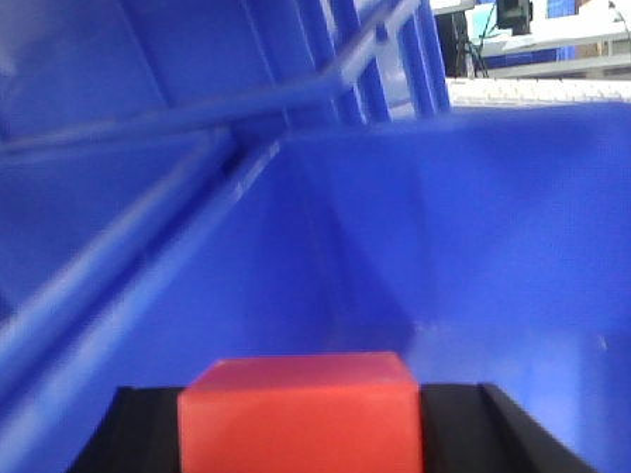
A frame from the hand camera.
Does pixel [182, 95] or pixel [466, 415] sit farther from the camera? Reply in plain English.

Of the pair pixel [182, 95] and pixel [466, 415], the one farther out is pixel [182, 95].

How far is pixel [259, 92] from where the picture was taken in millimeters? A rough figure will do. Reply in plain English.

Looking through the camera, pixel [259, 92] is about 499 mm away.

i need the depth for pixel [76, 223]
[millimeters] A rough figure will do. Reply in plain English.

The distance between the lens and pixel [76, 223] is 592 mm.

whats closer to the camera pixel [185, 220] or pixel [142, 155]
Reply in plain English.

Of pixel [185, 220] and pixel [142, 155], the camera is closer to pixel [185, 220].

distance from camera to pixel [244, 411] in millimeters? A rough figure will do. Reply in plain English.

Pixel [244, 411] lies at roughly 96 mm from the camera.

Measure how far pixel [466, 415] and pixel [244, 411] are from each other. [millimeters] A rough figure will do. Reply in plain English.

The distance from pixel [466, 415] to pixel [244, 411] is 32 mm.

